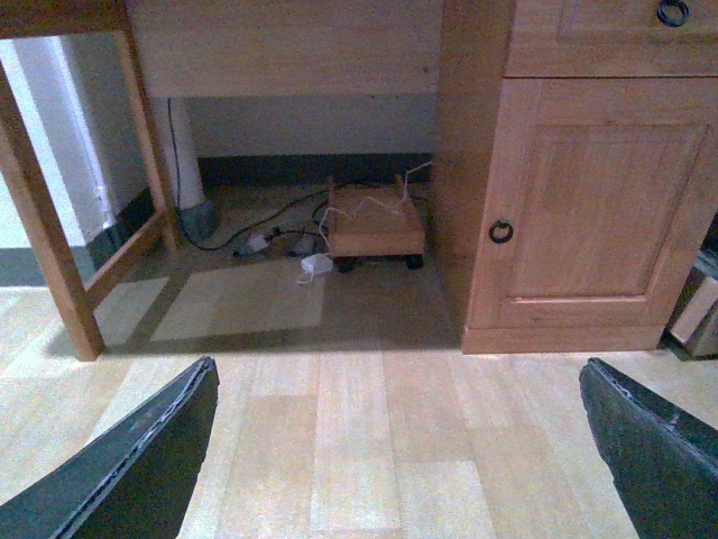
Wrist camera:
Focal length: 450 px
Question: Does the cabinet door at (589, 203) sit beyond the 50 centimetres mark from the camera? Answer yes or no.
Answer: yes

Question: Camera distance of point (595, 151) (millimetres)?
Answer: 720 millimetres

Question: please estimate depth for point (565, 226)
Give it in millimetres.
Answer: 787 millimetres

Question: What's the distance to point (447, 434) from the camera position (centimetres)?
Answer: 74.9 centimetres

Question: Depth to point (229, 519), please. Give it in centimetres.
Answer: 62.9 centimetres

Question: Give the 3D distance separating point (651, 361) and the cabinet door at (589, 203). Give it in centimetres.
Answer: 35.9 centimetres

